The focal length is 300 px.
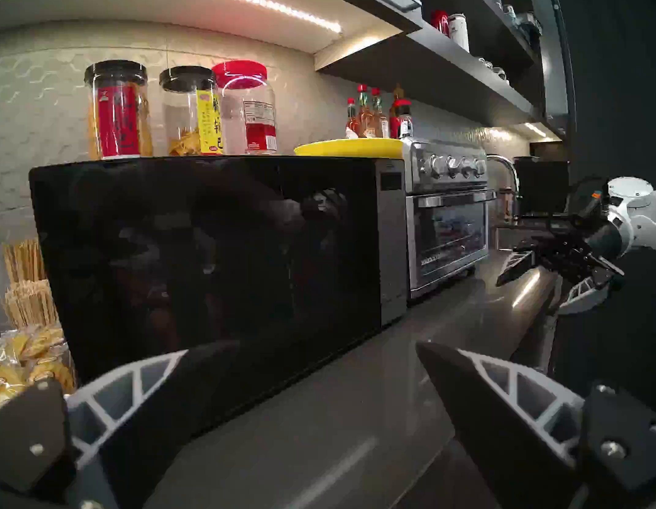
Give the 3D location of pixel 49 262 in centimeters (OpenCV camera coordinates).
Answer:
(-22.5, 0.5, 20.6)

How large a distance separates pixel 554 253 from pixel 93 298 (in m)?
0.549

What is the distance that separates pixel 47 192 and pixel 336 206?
324 mm

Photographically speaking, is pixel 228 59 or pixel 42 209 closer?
pixel 42 209

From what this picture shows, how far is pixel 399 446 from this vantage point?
28.5 centimetres

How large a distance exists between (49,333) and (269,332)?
0.275 meters

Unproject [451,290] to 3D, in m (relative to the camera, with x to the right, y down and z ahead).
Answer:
(0.304, 0.085, 0.716)

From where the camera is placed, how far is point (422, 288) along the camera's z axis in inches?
24.33

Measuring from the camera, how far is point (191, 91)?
0.466m

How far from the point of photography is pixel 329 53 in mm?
790

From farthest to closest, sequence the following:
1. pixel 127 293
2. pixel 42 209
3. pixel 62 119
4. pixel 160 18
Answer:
1. pixel 160 18
2. pixel 62 119
3. pixel 127 293
4. pixel 42 209

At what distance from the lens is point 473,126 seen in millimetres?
1665

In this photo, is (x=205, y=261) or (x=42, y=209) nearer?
(x=42, y=209)

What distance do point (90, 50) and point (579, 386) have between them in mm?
1423

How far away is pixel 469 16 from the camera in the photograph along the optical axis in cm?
113.9

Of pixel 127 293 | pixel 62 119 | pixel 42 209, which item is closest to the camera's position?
pixel 42 209

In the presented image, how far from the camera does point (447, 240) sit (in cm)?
67.3

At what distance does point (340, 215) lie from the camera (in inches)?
16.87

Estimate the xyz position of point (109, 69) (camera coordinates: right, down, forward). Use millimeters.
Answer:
(-311, -268, 363)

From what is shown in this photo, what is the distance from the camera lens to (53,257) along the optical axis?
207 mm

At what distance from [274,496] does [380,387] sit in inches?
7.62

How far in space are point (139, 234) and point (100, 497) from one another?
248 mm

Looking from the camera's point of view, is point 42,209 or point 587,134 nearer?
point 42,209
